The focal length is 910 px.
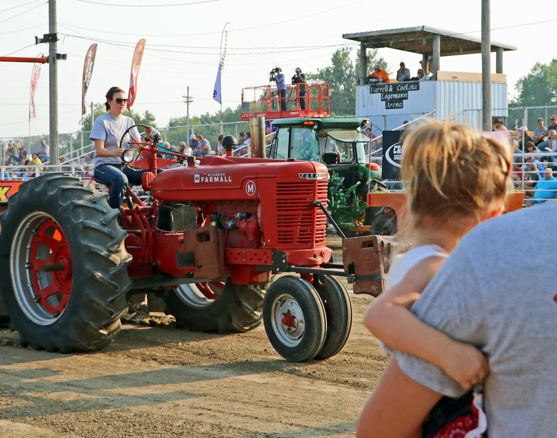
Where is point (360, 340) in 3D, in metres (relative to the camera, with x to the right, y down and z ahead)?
(0.72, 1.07, 7.95)

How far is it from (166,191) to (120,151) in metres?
0.54

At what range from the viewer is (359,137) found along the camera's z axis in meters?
16.7

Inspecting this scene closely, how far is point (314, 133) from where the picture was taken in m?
16.3

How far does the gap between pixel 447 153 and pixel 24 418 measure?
457 centimetres

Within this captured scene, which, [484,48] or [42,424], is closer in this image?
[42,424]

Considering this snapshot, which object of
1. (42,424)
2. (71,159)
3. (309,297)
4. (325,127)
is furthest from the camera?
(71,159)

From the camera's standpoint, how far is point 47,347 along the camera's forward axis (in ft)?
25.3

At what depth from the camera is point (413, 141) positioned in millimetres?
1647

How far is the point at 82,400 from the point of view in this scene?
6016mm

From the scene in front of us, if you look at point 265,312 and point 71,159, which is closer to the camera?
point 265,312

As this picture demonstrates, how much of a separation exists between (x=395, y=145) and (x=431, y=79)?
33.0 feet

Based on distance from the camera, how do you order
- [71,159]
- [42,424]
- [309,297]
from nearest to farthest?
[42,424]
[309,297]
[71,159]

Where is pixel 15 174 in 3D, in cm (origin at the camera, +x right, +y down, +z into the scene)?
(-836, -141, 2999)

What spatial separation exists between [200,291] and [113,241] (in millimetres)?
1720

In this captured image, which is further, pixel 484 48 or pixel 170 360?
pixel 484 48

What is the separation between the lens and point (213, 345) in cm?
787

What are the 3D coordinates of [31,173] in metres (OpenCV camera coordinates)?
(-7.30, -1.33, 27.80)

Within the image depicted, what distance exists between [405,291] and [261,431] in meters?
3.79

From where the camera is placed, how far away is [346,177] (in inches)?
638

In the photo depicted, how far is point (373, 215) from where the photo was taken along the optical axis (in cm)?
1551

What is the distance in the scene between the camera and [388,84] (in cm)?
2940

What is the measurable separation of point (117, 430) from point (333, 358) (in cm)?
235
